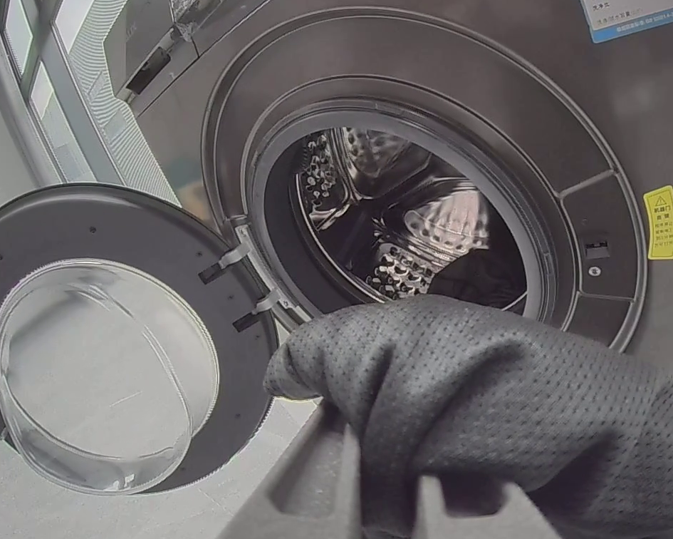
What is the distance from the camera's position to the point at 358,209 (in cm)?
67.6

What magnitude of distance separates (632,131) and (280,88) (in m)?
0.263

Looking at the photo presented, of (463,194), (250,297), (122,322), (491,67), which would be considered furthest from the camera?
(463,194)

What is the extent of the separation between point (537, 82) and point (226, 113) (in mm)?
285

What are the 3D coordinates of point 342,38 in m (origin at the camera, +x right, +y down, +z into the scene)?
(0.002, -0.158, 0.223)

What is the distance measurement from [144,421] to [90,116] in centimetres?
261.5

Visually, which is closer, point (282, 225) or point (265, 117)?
point (265, 117)

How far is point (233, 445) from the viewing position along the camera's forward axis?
1.735 feet

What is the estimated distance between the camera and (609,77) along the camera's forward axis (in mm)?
147

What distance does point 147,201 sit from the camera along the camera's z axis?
16.08 inches

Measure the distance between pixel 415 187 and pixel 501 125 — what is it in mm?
418

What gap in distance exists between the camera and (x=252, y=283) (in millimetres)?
481

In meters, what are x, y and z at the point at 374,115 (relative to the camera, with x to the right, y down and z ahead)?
(0.026, -0.110, 0.249)

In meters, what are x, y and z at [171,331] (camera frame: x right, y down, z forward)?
(-0.191, 0.077, 0.424)

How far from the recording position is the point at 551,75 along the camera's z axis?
0.165 m

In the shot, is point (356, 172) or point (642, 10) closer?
point (642, 10)

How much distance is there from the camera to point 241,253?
1.520 ft

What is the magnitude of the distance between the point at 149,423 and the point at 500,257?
52.0 centimetres

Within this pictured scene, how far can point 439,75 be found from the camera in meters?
0.207

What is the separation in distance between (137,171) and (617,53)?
8.365 feet

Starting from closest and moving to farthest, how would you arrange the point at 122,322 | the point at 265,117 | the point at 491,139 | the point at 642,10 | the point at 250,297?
the point at 642,10 → the point at 491,139 → the point at 265,117 → the point at 122,322 → the point at 250,297

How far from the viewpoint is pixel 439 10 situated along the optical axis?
0.175 m

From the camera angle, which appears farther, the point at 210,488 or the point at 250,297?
the point at 210,488
